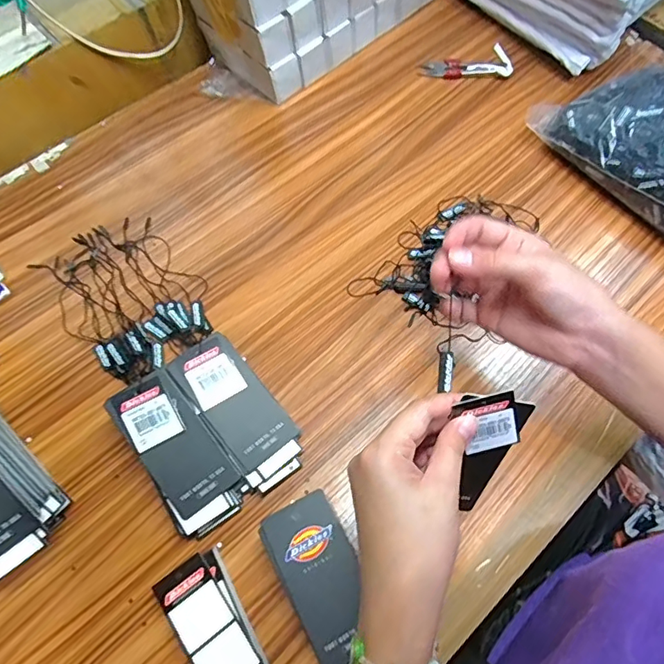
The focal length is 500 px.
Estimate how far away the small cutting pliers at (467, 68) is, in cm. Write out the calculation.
Edge pixels: (423, 74), (505, 51)
True span across the line of sight ≈ 9.9 cm
Span in the image = sqrt((505 - 423)^2 + (74 - 51)^2) = 85 px
Depth = focal length * true span / span in the image = 500 * 9.9 / 85 = 58.2 cm
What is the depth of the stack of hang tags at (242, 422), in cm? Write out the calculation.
Edge pixels: (191, 347), (286, 477)
True span across the line of sight ≈ 13.0 cm
Span in the image = sqrt((286 - 191)^2 + (477 - 347)^2) = 161 px
Depth = focal length * true span / span in the image = 500 * 13.0 / 161 = 40.4 cm
